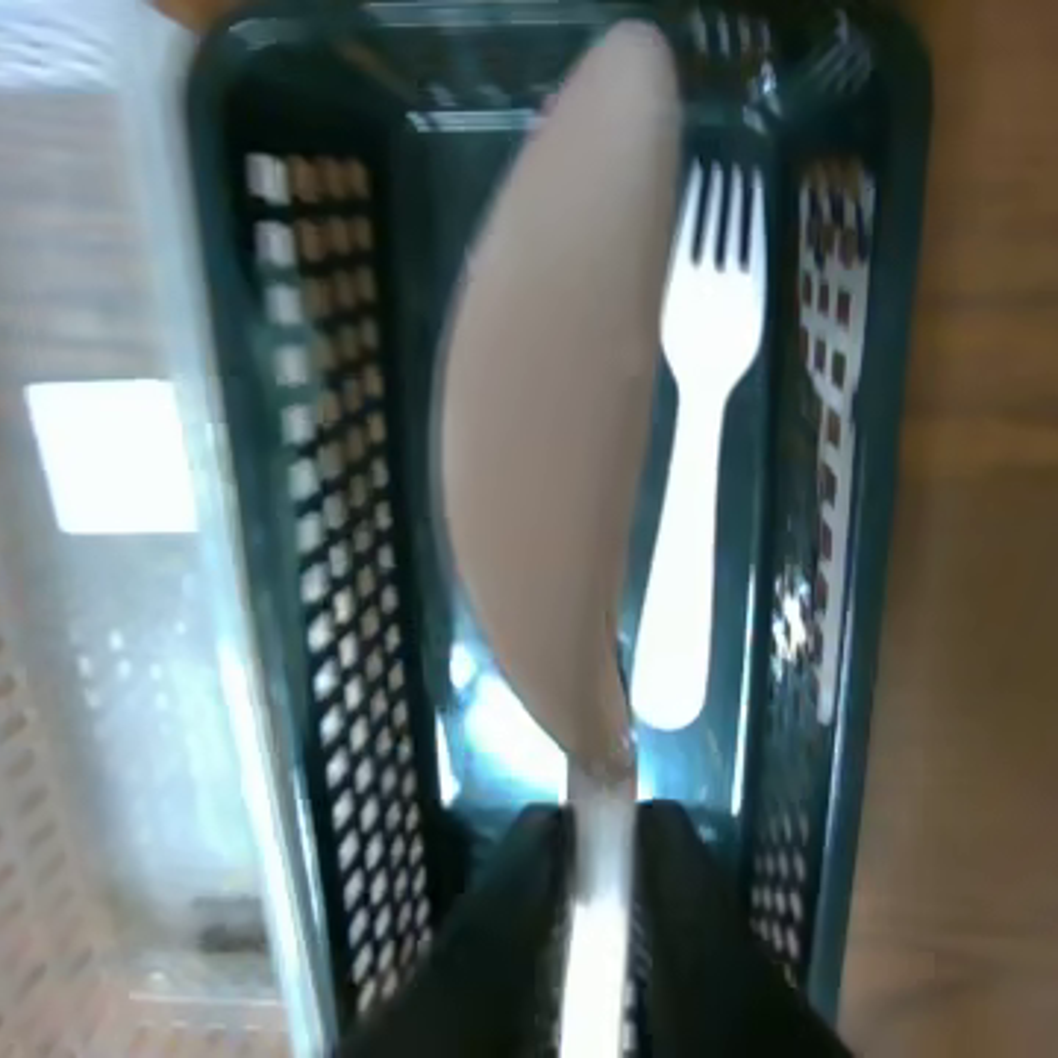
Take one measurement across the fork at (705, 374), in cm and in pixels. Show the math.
Actual size ≈ 16.1 cm
Edges: (662, 728), (732, 165)
Size in the image = sqrt((732 - 662)^2 + (728 - 165)^2) = 567 px
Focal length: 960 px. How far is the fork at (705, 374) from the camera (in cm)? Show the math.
Distance from the camera = focal length * actual size / size in the image = 960 * 16.1 / 567 = 27.3 cm
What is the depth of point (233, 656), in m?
0.199
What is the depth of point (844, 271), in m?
0.186
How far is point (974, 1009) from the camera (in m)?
0.332
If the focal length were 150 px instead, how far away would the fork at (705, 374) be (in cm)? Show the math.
Distance from the camera = focal length * actual size / size in the image = 150 * 16.1 / 567 = 4.3 cm
